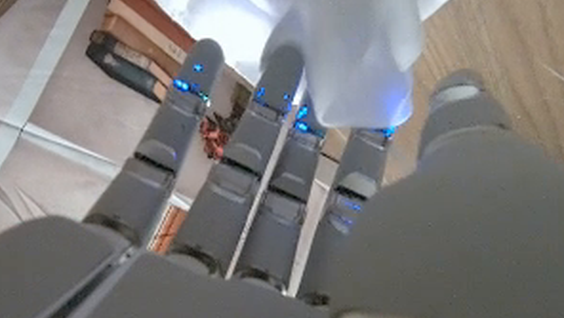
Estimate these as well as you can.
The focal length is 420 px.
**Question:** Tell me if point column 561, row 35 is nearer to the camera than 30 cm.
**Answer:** yes

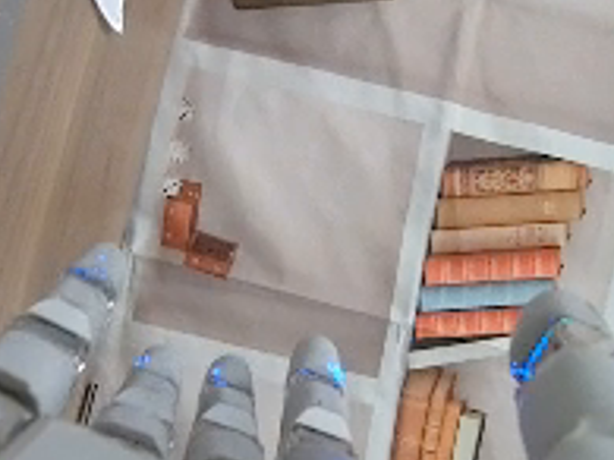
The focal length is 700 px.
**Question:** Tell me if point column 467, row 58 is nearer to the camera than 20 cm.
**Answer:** no

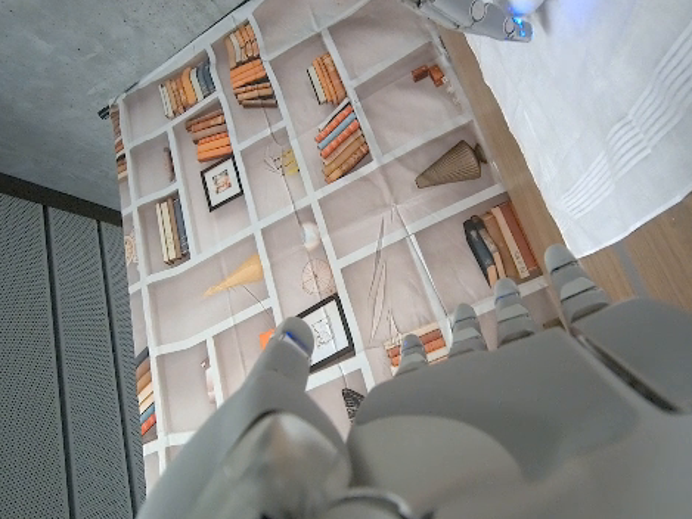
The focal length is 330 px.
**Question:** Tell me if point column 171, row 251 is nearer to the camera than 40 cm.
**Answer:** no

